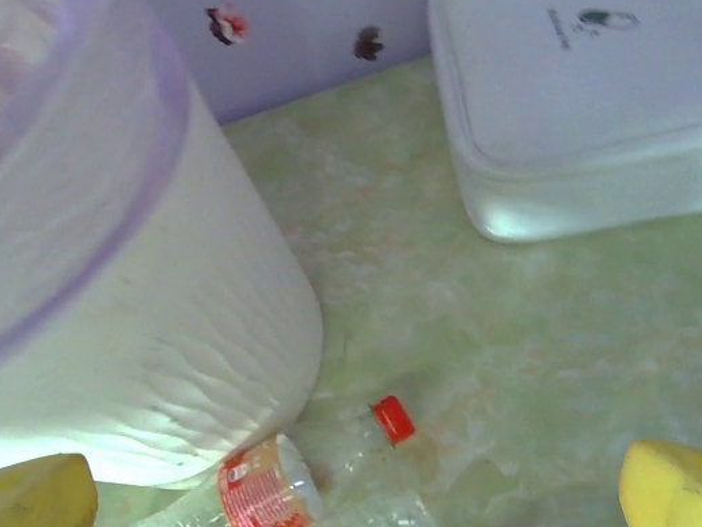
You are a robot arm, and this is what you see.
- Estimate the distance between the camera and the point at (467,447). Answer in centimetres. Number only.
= 36.0
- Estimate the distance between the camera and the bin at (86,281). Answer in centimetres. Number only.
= 19.1
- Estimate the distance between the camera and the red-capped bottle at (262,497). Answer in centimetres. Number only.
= 32.1
